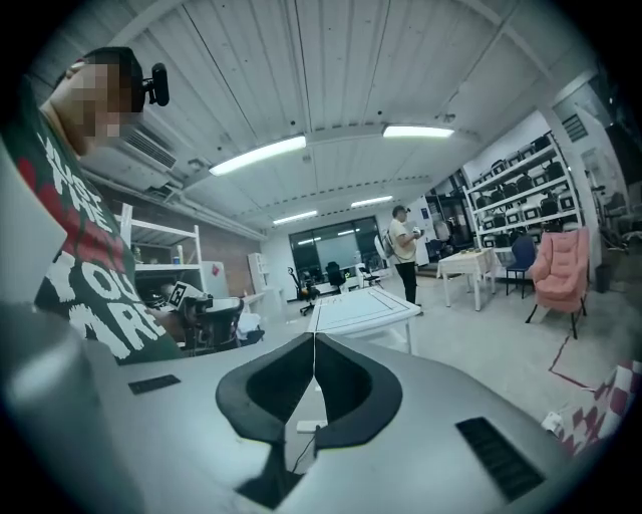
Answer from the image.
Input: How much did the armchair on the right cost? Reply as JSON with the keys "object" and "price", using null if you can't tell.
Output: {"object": "armchair", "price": null}
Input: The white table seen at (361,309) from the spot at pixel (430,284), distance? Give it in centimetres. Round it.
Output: 370 cm
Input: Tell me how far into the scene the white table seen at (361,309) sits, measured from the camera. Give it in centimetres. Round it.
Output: 93 cm
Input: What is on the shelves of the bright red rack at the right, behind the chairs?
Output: The rack is white, not red; it holds dark items.
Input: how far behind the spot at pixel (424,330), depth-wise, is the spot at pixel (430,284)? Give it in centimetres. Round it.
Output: 176 cm
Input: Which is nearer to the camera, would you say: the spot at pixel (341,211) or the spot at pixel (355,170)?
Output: The spot at pixel (355,170)
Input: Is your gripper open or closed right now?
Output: Closed, tips together
